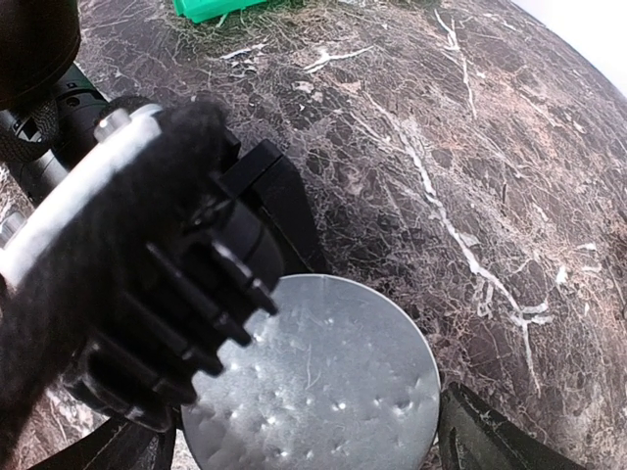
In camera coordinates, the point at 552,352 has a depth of 15.6 cm.
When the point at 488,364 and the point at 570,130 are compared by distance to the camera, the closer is the point at 488,364.
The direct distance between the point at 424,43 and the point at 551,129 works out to 13.7 cm.
